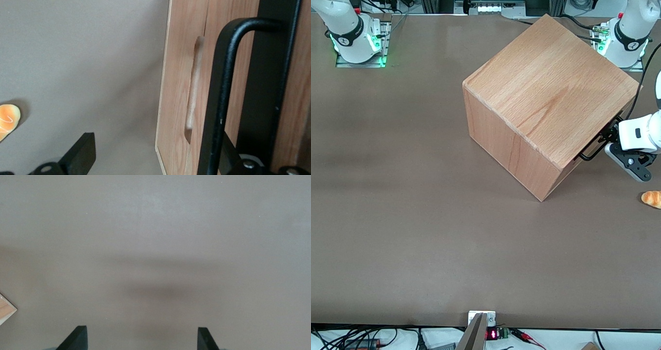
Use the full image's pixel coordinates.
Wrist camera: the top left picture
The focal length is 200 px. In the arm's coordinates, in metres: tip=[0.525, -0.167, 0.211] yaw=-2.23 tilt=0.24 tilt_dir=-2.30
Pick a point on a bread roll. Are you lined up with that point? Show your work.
Bread roll: at (8, 119)
Where the gripper would land: (133, 71)
Gap right in the picture ≈ -0.185 m
Gap up in the picture ≈ -0.055 m
Picture right, in the arm's axes = (cos(yaw), sin(yaw)) = (cos(-2.23), sin(-2.23)) = (-0.612, -0.790)
Picture up, in the arm's axes = (-sin(yaw), cos(yaw)) = (0.790, -0.612)
Move = gap right × picture right + gap up × picture up = -0.185 × (-0.612, -0.790) + (-0.055) × (0.790, -0.612) = (0.070, 0.180) m
Goal = tip + move = (0.525, -0.167) + (0.070, 0.180) = (0.595, 0.013) m
Length of the move = √(0.070² + 0.180²) = 0.193 m
Lined up (within 0.02 m)? 0.193 ≥ 0.02, so no
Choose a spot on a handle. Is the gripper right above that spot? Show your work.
Handle: at (221, 104)
Where the gripper would land: (133, 71)
Gap right in the picture ≈ 0.025 m
Gap up in the picture ≈ 0.041 m (measured parallel to the ground, though from here the point appears below the landing spot)
Picture right, in the arm's axes = (cos(yaw), sin(yaw)) = (cos(-2.23), sin(-2.23)) = (-0.612, -0.790)
Picture up, in the arm's axes = (-sin(yaw), cos(yaw)) = (0.790, -0.612)
Move = gap right × picture right + gap up × picture up = 0.025 × (-0.612, -0.790) + 0.041 × (0.790, -0.612) = (0.017, -0.045) m
Goal = tip + move = (0.525, -0.167) + (0.017, -0.045) = (0.542, -0.212) m
Length of the move = √(0.017² + (-0.045)²) = 0.048 m
Lined up (within 0.02 m)? 0.048 ≥ 0.02, so no
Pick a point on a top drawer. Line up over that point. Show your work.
Top drawer: at (249, 26)
Where the gripper would land: (133, 71)
Gap right in the picture ≈ 0.042 m
Gap up in the picture ≈ 0.079 m
Picture right, in the arm's axes = (cos(yaw), sin(yaw)) = (cos(-2.23), sin(-2.23)) = (-0.612, -0.790)
Picture up, in the arm's axes = (-sin(yaw), cos(yaw)) = (0.790, -0.612)
Move = gap right × picture right + gap up × picture up = 0.042 × (-0.612, -0.790) + 0.079 × (0.790, -0.612) = (0.037, -0.082) m
Goal = tip + move = (0.525, -0.167) + (0.037, -0.082) = (0.562, -0.249) m
Length of the move = √(0.037² + (-0.082)²) = 0.090 m
Lined up before the move (within 0.02 m)? 0.090 ≥ 0.02, so no
